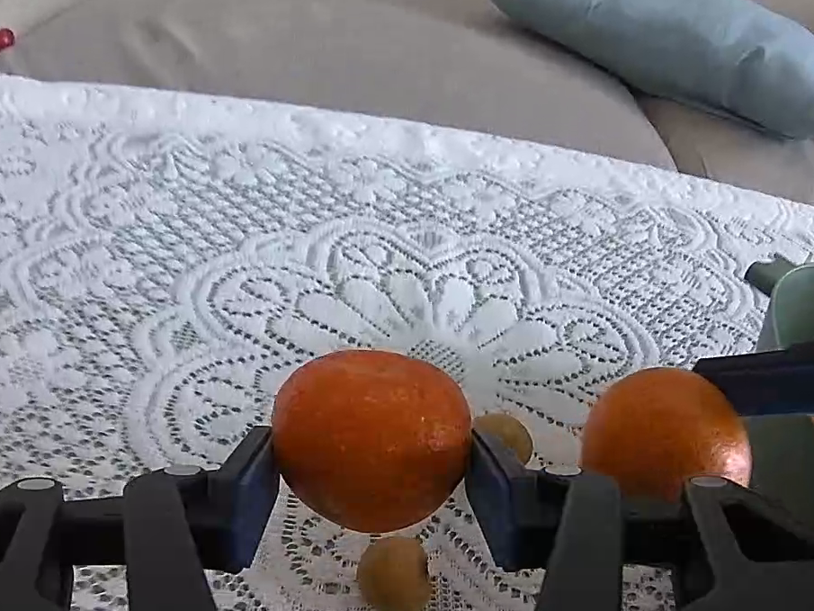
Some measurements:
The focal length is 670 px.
(1) I'd like to know the width of the large orange near (367, 431). Give it in centimetres.
Solution: 4.2 cm
